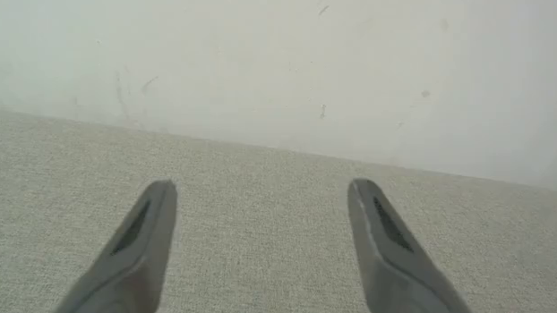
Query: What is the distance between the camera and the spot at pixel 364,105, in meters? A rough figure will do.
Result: Estimated at 0.57 m.
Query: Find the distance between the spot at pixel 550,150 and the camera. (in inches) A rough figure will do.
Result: About 24 in.
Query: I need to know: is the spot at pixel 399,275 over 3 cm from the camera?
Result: yep
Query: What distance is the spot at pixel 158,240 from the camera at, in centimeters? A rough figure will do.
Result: Roughly 9 cm.
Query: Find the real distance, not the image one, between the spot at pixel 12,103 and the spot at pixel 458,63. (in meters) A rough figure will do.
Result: My estimate is 0.57 m.
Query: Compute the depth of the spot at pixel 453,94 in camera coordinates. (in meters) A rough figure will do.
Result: Depth: 0.57 m.
